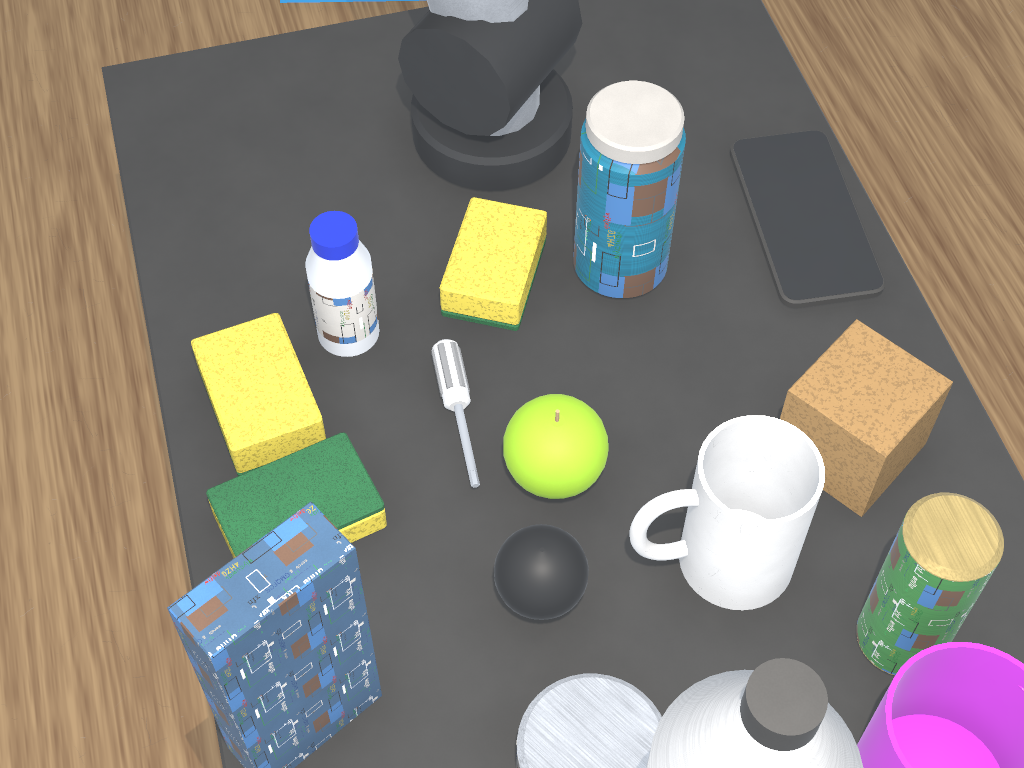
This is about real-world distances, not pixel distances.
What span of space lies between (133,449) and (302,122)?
746 millimetres

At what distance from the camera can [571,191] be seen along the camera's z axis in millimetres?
1090

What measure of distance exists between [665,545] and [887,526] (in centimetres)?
15.1

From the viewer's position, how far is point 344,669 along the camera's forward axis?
0.803 meters

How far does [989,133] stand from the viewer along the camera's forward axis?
80.75 inches

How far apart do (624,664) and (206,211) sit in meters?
0.457

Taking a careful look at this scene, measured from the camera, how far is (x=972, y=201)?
198.1cm

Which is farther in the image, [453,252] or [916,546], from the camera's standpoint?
[453,252]

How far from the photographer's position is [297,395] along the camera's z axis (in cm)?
94.4

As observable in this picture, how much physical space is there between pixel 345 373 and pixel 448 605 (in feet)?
0.613

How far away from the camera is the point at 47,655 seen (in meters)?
1.610

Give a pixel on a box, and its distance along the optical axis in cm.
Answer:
[282, 642], 72.6 cm

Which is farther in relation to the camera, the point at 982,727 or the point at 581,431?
the point at 581,431

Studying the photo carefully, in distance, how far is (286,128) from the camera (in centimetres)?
112.5

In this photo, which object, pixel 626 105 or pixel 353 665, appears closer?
pixel 353 665

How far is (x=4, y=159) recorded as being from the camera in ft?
6.617

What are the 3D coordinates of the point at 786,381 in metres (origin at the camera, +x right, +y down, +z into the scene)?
(0.185, -0.002, 0.996)

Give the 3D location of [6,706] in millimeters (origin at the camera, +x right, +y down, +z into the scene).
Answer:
(-539, 344, 1577)
